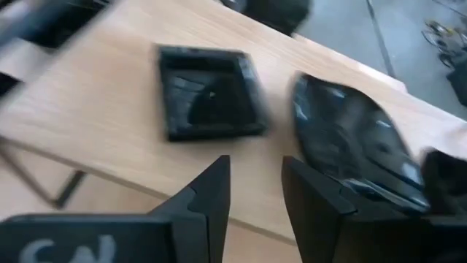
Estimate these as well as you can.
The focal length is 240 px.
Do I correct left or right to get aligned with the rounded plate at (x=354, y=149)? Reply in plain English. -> The side of the gripper that the rounded plate at (x=354, y=149) is on is the right.
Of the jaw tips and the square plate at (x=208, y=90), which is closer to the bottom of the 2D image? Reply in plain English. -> The jaw tips are closer to the bottom edge than the square plate at (x=208, y=90).
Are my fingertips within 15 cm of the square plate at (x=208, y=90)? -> yep
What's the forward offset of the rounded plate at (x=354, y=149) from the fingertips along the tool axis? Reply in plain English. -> Along the tool axis, the rounded plate at (x=354, y=149) sits beyond the tool tip by 4.3 cm.
